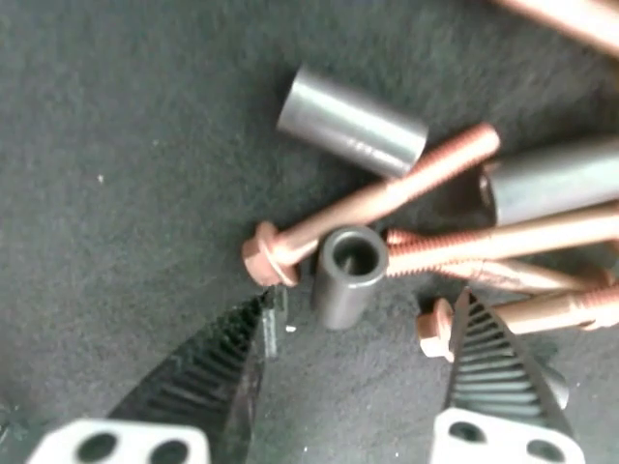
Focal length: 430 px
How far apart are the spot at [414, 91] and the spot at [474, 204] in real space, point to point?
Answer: 3.9 cm
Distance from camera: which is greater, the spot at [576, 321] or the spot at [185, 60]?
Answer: The spot at [576, 321]
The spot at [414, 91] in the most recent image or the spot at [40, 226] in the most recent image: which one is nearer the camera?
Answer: The spot at [414, 91] in the most recent image
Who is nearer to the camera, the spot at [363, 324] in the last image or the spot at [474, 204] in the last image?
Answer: The spot at [474, 204] in the last image
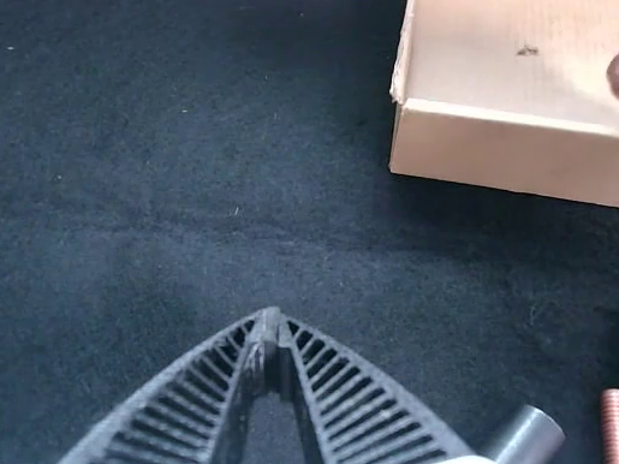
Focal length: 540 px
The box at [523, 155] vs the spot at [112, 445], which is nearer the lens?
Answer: The spot at [112, 445]
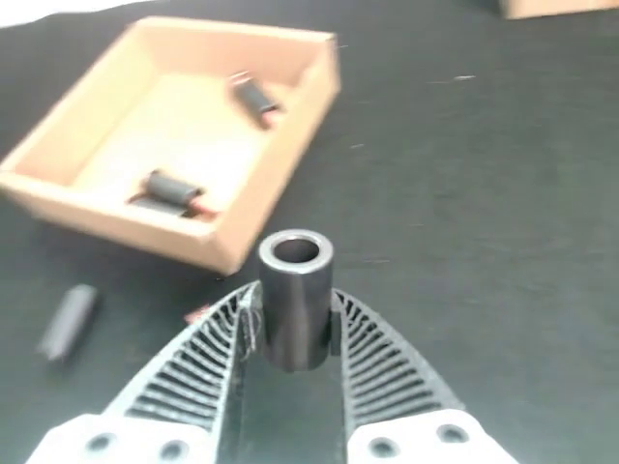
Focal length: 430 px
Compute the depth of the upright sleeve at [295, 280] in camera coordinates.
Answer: 10.9 cm
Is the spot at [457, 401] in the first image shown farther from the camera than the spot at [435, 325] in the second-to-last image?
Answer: No
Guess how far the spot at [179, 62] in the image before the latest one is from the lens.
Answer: 26.8 cm
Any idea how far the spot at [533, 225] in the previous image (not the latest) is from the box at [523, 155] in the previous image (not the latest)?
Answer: 3.1 cm
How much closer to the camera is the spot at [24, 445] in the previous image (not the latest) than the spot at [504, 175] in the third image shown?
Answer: 6.7 cm
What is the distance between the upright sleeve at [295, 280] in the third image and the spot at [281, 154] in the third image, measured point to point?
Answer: 17.3 cm
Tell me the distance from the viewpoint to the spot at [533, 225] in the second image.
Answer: 21.7 cm
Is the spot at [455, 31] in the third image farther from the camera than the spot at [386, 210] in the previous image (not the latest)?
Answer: Yes
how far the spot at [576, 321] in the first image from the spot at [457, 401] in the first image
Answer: 6.3 cm
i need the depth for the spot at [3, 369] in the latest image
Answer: 24.0 cm
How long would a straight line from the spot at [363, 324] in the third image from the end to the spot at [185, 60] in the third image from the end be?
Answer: 10.5 cm
